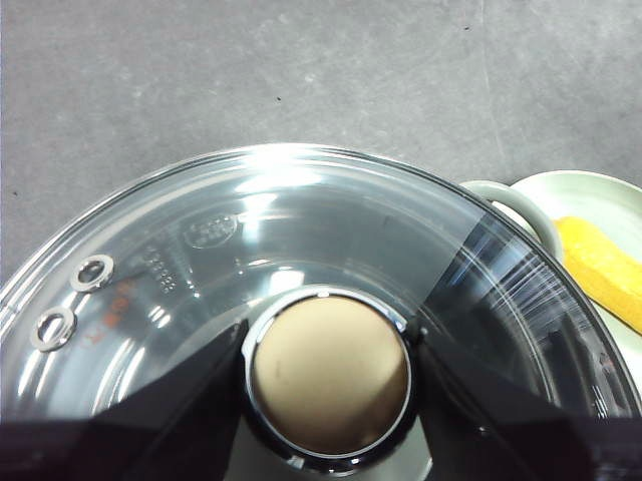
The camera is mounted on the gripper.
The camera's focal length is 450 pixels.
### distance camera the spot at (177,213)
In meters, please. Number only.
0.210

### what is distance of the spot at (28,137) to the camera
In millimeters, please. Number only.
381

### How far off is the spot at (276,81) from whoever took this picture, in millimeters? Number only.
436

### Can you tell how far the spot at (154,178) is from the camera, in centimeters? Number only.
20.6

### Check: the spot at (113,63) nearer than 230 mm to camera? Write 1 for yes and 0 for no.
0

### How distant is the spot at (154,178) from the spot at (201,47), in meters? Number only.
0.296

